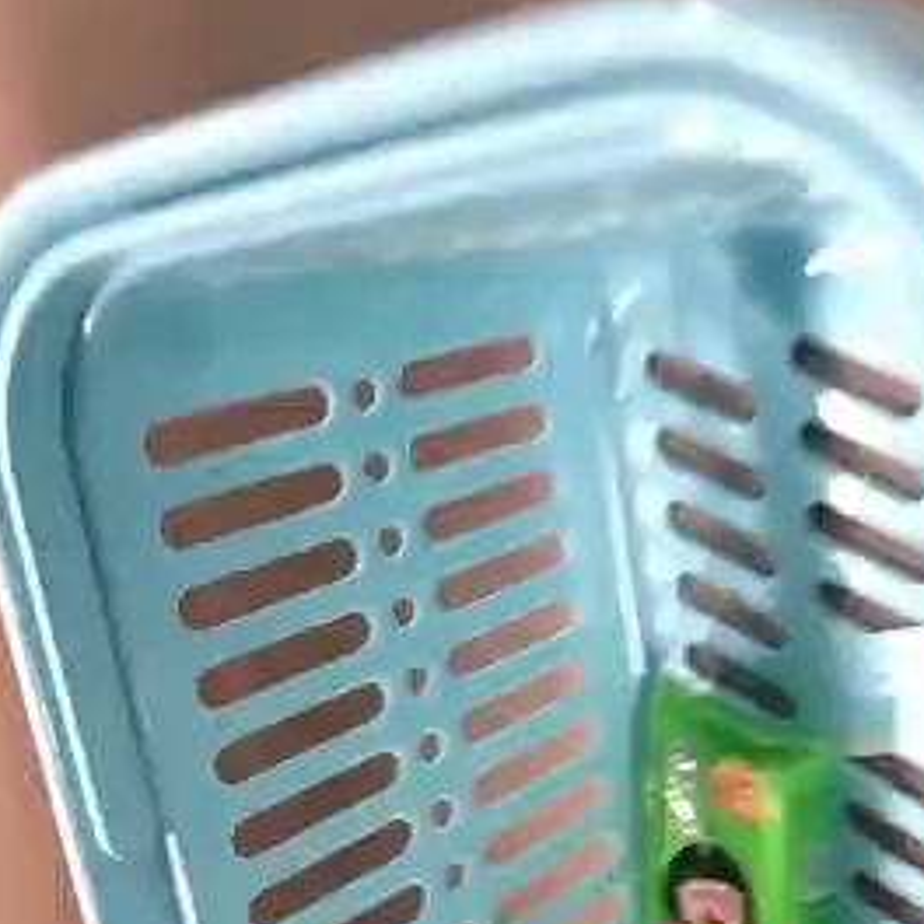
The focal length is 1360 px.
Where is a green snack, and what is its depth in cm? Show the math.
Position in the image: (743, 792)
Opposite edges: (644, 882), (830, 889)
Size in the image = √((830 - 644)² + (889 - 882)²) = 186 px
Physical size ≈ 5.5 cm
Distance = focal length × physical size / size in the image = 1360 × 5.5 / 186 = 40.2 cm
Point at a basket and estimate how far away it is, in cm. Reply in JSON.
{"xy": [432, 393], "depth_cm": 35.2}
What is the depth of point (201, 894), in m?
0.314
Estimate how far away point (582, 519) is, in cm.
39.5
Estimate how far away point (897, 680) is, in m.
0.364
